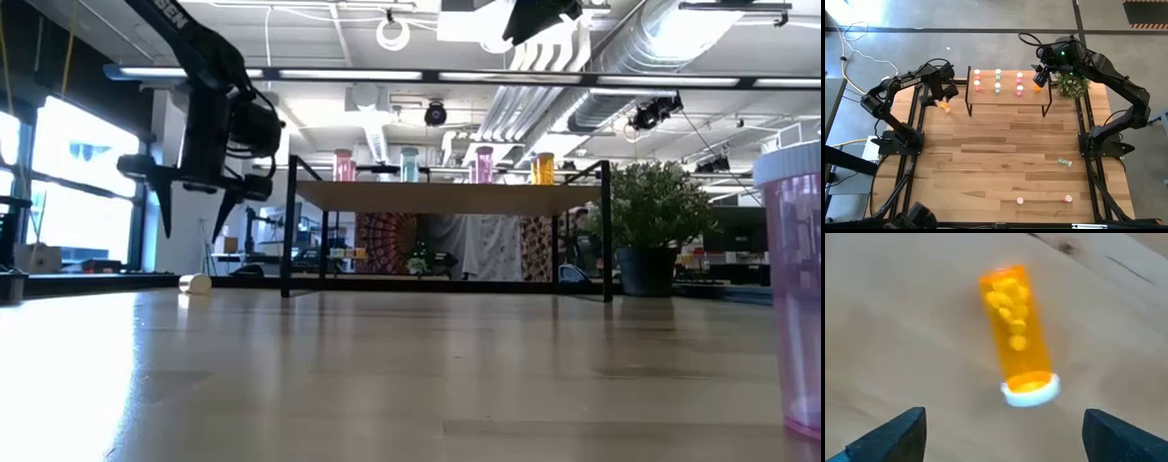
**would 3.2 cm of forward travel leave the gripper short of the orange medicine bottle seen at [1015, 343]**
yes

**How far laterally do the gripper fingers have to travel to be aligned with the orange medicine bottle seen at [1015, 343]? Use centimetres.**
right 0.6 cm

